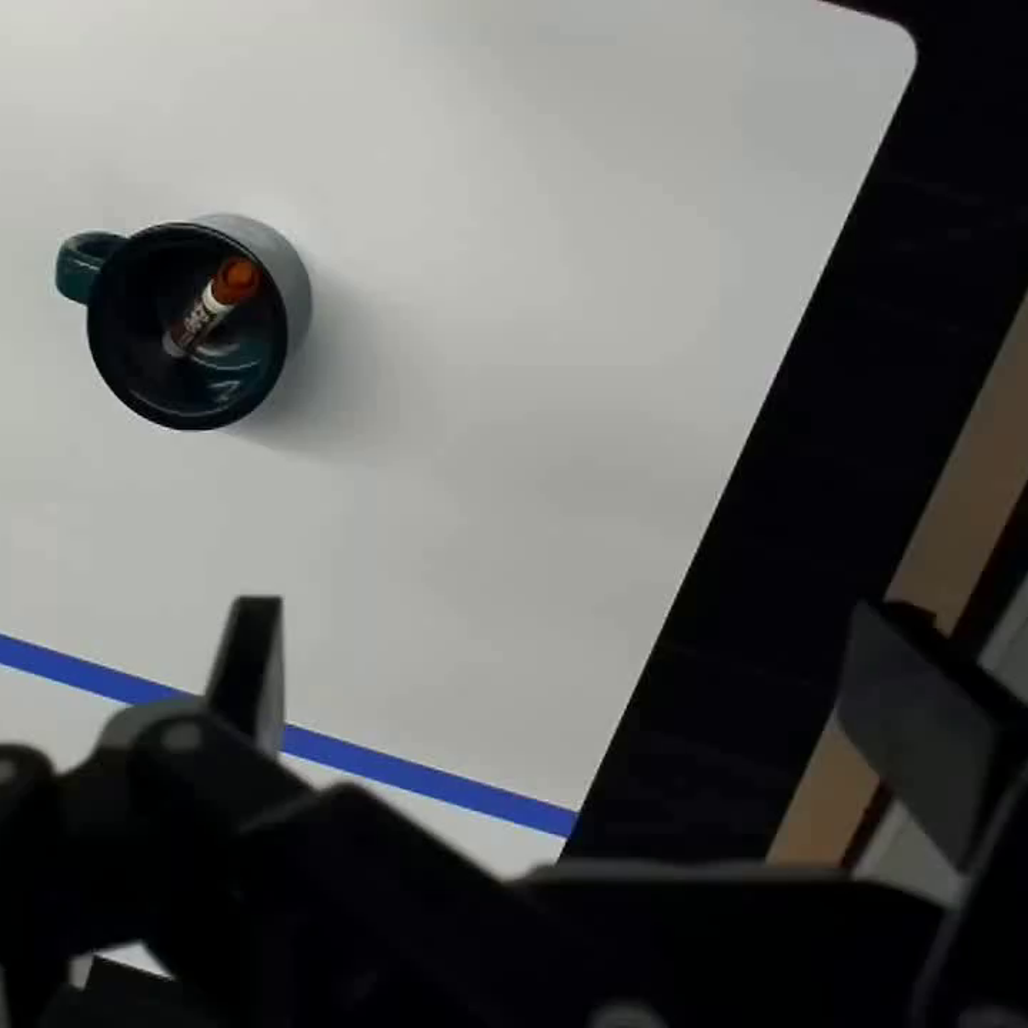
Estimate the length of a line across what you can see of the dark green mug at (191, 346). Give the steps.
Physical size ≈ 10.7 cm
Endpoints: (174, 223), (203, 429)
Size in pixels = √((203 - 174)² + (429 - 223)²) = 208 px
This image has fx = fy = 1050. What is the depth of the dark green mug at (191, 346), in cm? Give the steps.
Distance = focal length · physical size / size in pixels = 1050 · 10.7 / 208 = 54.0 cm
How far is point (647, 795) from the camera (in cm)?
158.7
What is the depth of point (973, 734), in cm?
12.7
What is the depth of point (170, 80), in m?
0.566
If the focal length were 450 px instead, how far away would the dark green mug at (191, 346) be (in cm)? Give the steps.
Distance = focal length · physical size / size in pixels = 450 · 10.7 / 208 = 23.1 cm
